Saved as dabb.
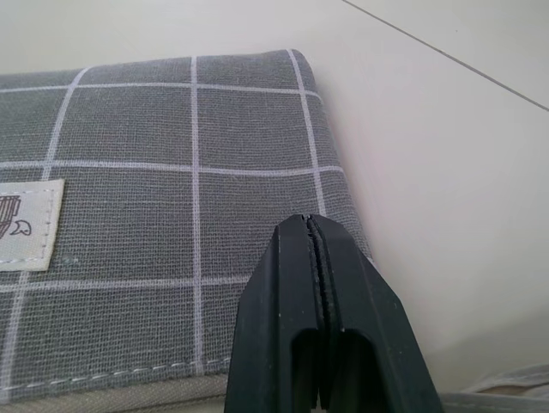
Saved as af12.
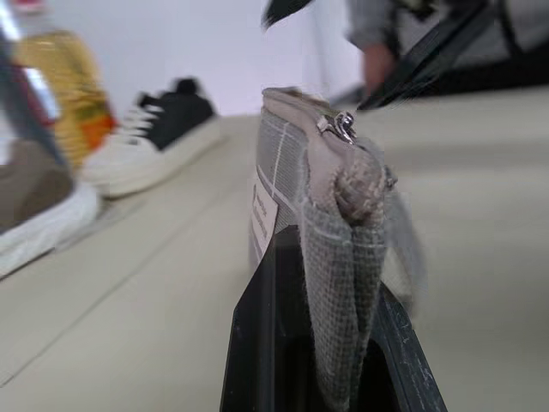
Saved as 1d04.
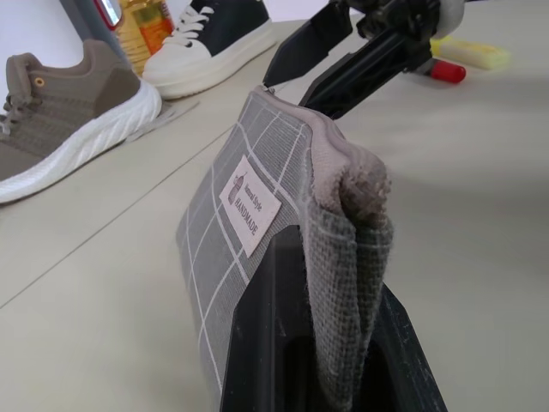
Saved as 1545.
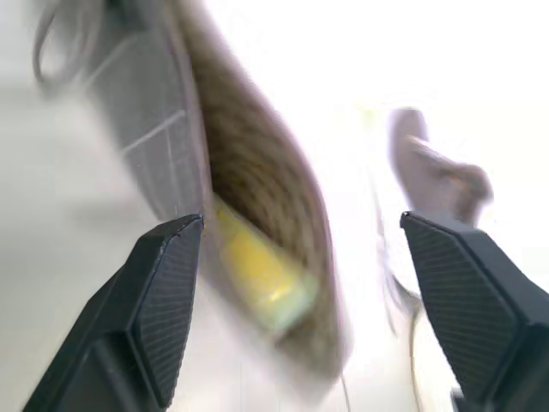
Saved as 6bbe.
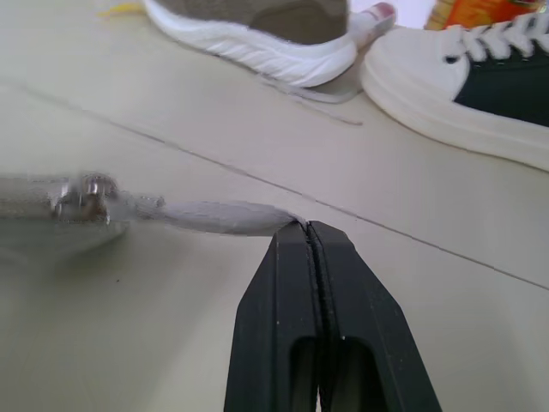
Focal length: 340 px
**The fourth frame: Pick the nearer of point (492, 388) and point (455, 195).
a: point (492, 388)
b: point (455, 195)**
a

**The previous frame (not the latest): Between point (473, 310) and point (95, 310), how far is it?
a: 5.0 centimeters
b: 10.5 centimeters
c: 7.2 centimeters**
c

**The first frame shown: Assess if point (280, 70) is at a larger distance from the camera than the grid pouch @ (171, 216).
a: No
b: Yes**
b

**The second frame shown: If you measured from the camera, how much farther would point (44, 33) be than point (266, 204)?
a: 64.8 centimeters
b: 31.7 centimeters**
b

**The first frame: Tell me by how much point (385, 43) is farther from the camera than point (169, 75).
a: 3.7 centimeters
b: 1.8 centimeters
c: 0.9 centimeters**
a

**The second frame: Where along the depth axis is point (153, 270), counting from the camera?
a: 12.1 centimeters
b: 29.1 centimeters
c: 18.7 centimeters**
b

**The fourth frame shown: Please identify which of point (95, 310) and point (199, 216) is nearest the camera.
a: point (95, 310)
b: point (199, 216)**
a

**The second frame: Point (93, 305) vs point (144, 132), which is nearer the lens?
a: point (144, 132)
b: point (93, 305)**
b

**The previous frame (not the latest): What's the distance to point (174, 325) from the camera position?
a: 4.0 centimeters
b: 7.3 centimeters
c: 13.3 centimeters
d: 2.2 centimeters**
b

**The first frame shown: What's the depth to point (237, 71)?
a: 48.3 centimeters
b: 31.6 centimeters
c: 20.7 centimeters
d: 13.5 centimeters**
d

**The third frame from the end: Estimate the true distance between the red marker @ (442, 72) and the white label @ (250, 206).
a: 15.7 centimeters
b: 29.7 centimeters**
b

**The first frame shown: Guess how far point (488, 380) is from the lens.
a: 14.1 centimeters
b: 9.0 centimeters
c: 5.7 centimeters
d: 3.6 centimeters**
b

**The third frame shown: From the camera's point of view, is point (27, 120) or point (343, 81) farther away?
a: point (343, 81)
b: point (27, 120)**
b

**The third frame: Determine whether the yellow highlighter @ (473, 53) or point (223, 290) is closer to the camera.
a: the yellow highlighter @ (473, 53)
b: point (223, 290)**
b

